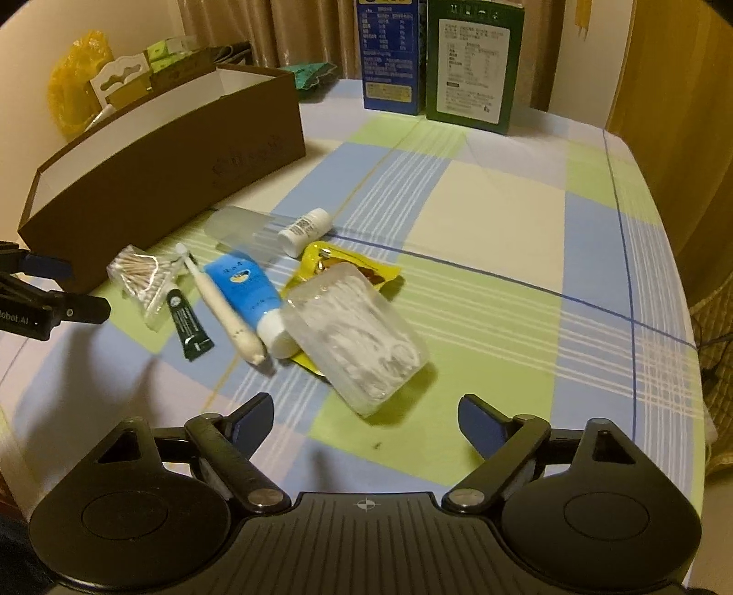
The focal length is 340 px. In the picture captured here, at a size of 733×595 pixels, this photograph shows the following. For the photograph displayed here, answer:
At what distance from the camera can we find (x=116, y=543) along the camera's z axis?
0.035 meters

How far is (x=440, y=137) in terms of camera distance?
0.411 meters

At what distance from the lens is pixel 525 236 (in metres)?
0.295

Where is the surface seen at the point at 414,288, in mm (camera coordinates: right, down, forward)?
(39, -21, 268)

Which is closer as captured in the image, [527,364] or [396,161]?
[527,364]

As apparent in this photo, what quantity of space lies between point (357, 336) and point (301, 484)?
0.097m

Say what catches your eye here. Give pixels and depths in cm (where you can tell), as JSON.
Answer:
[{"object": "desk", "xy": [504, 219], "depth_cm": 31.0}, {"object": "clear pack", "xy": [361, 327]}]

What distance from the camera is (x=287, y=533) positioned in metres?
0.047

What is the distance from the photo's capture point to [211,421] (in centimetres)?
9.2

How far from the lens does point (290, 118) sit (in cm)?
34.5

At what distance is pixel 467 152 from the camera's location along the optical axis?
38.6cm

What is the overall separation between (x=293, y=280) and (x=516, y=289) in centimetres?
18.0

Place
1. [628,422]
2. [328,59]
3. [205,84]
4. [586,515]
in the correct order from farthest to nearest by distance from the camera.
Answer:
[328,59]
[205,84]
[628,422]
[586,515]

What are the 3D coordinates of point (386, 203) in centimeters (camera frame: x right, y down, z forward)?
(2.2, -11.3, 33.1)

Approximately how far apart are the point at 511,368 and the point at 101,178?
391mm

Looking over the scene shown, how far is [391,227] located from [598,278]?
0.203 m

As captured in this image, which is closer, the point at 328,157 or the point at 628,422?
the point at 628,422

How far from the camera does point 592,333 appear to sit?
9.11 inches
